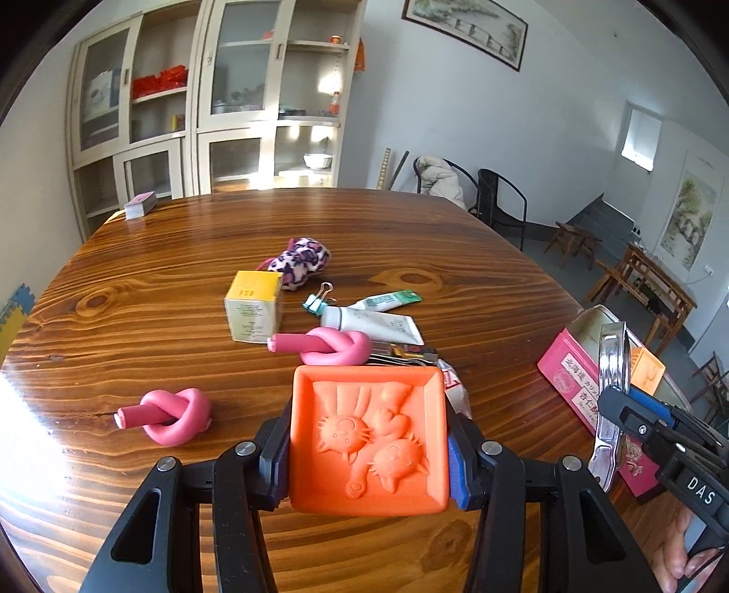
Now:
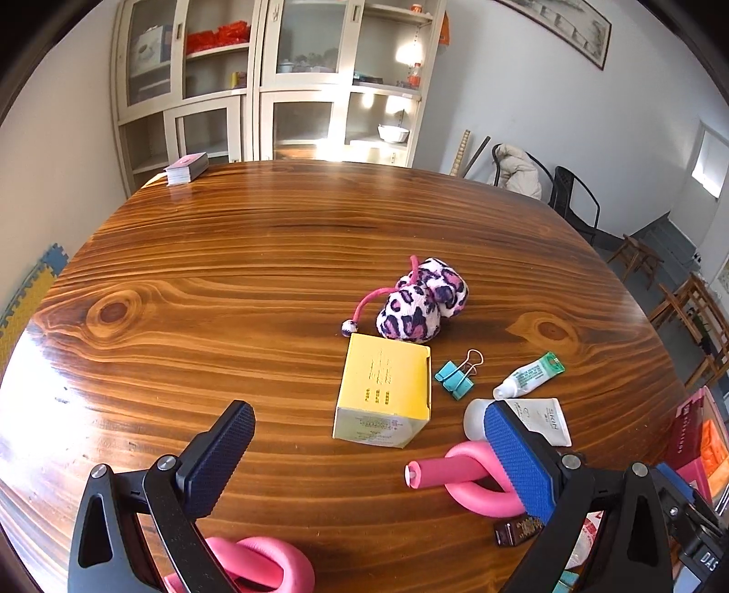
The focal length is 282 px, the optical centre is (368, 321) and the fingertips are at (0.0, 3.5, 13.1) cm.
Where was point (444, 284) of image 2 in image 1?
[306, 249]
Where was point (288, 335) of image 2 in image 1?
[216, 294]
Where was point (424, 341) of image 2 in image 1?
[296, 285]
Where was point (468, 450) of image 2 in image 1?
[314, 332]
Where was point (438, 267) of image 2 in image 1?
[306, 241]
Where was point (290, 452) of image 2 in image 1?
[208, 351]
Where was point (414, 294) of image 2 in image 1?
[285, 256]
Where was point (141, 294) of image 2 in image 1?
[116, 288]
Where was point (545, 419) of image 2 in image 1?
[390, 324]
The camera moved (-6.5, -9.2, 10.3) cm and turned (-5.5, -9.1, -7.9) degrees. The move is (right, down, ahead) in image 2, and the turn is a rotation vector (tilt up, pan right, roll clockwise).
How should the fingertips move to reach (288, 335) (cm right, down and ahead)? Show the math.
Match in image 1: (216, 294)
Lens distortion: too large to triangulate
Depth ≈ 21.0 cm
Right of the camera ≈ -6.2 cm
Down from the camera ≈ 1.0 cm
Offset = (right, down, depth) − fingertips = (-6.2, 1.0, 21.0) − (0.0, 3.5, 13.1) = (-6.2, -2.5, 7.9) cm
Between the fingers? no
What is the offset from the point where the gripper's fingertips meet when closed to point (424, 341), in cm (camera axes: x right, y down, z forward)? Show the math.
Match in image 1: (296, 285)
Lens distortion: small
Corrected for the turn = (296, 285) rotated by (5.5, 9.1, 7.9) degrees = (349, 252)
Parallax in y = 252 − 341 = -89 px
Pixels from centre = 252 − 321 = -69 px
Depth = (focal length × move down − pixels from centre × move ahead) ÷ parallax = (282 × (-9.2) − (-69) × 10.3) ÷ (-89) = (-2594.4 − (-710.7)) ÷ (-89) = -1883.7 ÷ (-89) = 21.2 cm
Right of the camera = (x − centre x) × depth ÷ focal length = (424 − 368) × 21.2 ÷ 282 = 4.2 cm
Down from the camera = (y − centre y) × depth ÷ focal length = (341 − 321) × 21.2 ÷ 282 = 1.5 cm
Offset = (right, down, depth) − fingertips = (4.2, 1.5, 21.2) − (0.0, 3.5, 13.1) = (4.2, -2.0, 8.1) cm
Between the fingers? no
